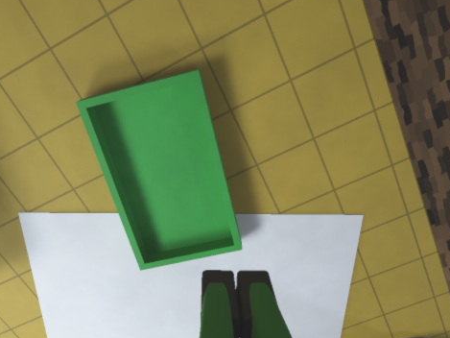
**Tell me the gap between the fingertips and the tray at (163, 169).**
24.4 cm in a straight line.

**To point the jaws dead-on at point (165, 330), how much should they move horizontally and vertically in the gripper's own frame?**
That's 6.1 cm left and 22.9 cm down.

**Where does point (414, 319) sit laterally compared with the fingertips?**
23.2 cm right to line up with point (414, 319).

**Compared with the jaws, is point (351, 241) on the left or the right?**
Right, that's it.

